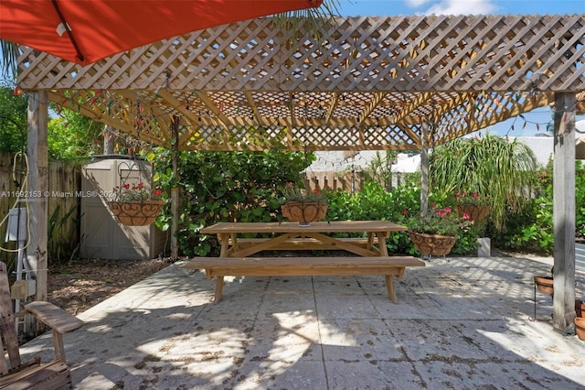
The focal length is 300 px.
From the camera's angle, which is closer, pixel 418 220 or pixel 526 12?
pixel 526 12

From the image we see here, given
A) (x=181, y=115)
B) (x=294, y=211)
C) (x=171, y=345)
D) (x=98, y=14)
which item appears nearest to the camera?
(x=98, y=14)

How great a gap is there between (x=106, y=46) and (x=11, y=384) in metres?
1.64

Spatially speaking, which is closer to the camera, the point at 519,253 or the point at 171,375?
the point at 171,375

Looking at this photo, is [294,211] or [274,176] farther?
[274,176]

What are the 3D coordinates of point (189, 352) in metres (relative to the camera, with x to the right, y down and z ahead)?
(-0.70, 1.07, 2.05)

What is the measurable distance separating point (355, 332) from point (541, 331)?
146 centimetres

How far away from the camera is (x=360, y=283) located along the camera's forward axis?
360 cm

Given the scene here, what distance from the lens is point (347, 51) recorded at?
227 cm

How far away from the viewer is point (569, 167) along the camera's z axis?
91.7 inches

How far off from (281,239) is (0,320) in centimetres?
241

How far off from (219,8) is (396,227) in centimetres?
274

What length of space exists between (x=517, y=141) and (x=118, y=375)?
6825 mm

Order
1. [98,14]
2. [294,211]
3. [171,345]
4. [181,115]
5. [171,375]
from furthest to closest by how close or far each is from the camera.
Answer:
[181,115] > [294,211] > [171,345] > [171,375] > [98,14]

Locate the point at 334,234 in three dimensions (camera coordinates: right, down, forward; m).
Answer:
(0.70, 0.67, 5.06)

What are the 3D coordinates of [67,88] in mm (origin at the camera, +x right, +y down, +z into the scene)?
(-1716, -811, 2289)

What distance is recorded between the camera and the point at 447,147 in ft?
19.9

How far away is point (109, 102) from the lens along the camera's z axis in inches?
113

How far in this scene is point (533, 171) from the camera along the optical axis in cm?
561

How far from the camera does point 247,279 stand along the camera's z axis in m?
3.82

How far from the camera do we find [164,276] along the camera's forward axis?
3957 mm

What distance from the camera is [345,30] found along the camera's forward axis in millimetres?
2330

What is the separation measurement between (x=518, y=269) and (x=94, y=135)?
9.35 meters
